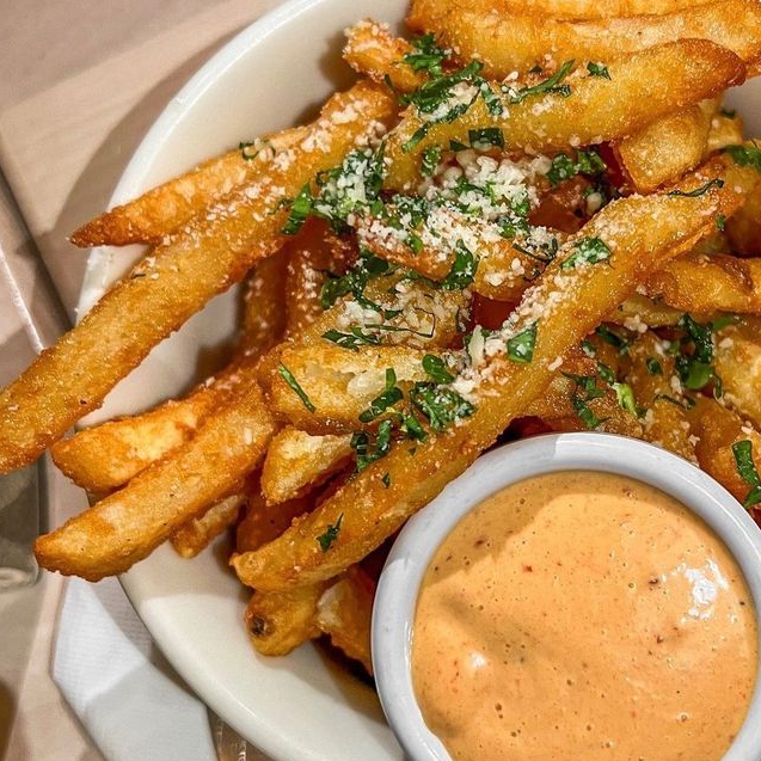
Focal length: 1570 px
depth reading for the french fry seen at (489, 387): 10 inches
the white ramekin seen at (593, 461) z-depth: 11 inches
less depth (the white bowl rim seen at (102, 280) vs the surface at (80, 177)): The white bowl rim seen at (102, 280)
depth to the creamy dipping sauce seen at (583, 648): 11 inches
more remote of the chopped herb garnish seen at (748, 472) and the surface at (25, 606): The surface at (25, 606)
the surface at (562, 331) z distance from camera: 10 inches
the surface at (681, 347) z-depth: 12 inches
